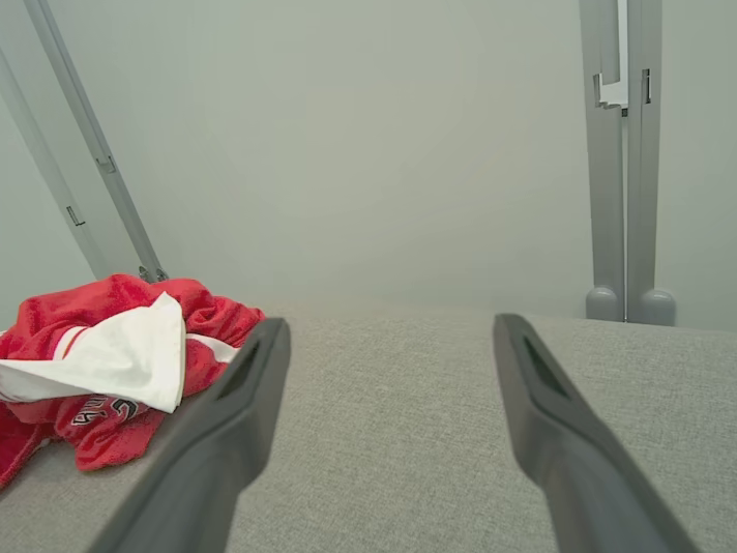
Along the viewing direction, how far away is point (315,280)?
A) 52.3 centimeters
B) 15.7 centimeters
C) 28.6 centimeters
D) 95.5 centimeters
D
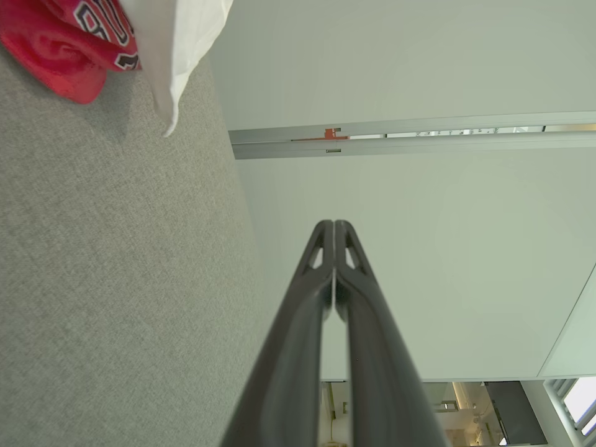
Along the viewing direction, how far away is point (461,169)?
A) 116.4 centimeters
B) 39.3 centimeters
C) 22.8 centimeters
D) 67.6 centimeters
D
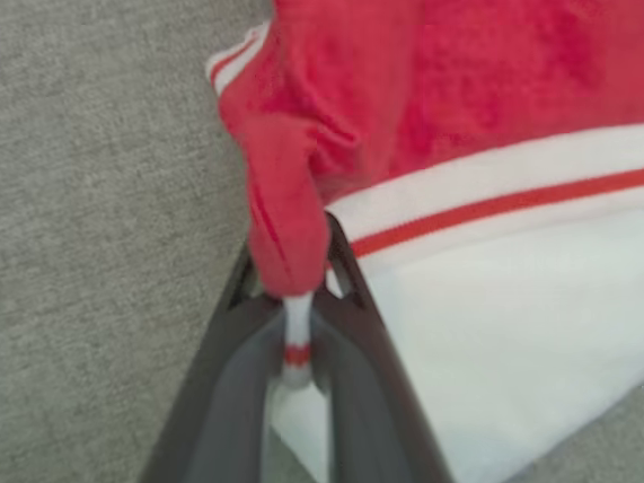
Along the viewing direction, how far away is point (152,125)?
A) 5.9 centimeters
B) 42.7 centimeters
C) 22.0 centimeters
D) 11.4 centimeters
D
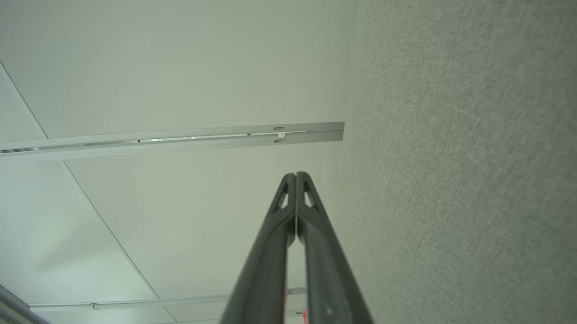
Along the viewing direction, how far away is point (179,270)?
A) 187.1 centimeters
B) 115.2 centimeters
B
